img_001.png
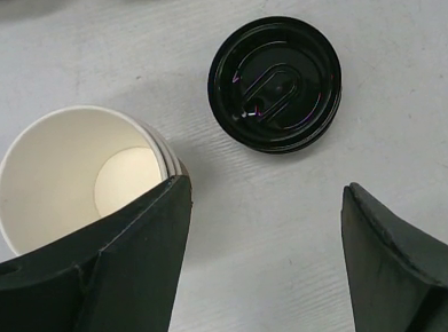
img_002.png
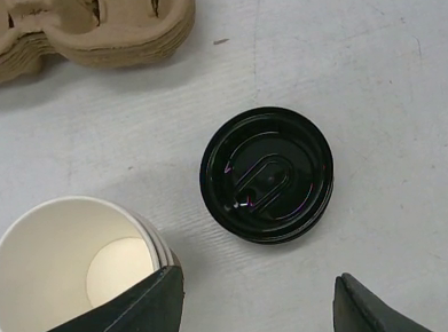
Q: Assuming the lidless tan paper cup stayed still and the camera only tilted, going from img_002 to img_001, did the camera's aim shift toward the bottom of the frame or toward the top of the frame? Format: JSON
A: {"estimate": "toward the bottom of the frame"}
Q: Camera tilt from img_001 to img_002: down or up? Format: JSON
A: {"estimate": "up"}
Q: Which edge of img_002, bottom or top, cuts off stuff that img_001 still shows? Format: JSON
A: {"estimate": "bottom"}
